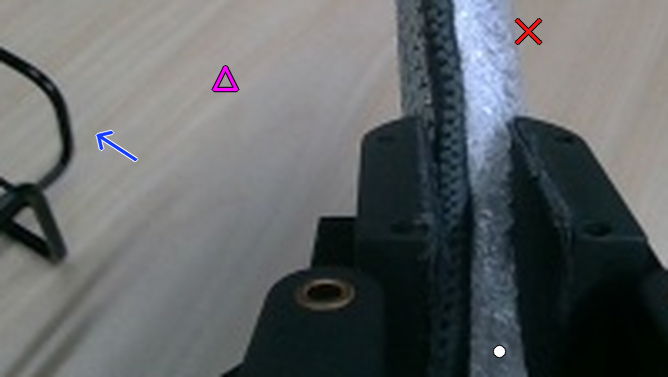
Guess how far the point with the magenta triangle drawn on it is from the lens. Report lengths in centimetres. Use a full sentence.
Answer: Along the camera's viewing axis, the point with the magenta triangle drawn on it is 26.0 cm out.
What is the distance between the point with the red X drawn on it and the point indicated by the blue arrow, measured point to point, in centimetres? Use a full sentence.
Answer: Between the point with the red X drawn on it and the point indicated by the blue arrow, the distance is 16.9 cm.
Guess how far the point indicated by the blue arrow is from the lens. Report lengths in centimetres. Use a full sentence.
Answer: The distance between the lens and the point indicated by the blue arrow is 24.4 cm.
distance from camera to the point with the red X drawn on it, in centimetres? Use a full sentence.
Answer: The point with the red X drawn on it has a depth from the camera of 28.8 cm.
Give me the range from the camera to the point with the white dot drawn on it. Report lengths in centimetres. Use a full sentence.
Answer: Relative to the camera, the point with the white dot drawn on it sits at a depth of 9.1 cm.
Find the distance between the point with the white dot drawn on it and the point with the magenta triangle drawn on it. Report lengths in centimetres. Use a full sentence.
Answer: In the real scene, the point with the white dot drawn on it and the point with the magenta triangle drawn on it are separated by 18.9 cm, point to point.
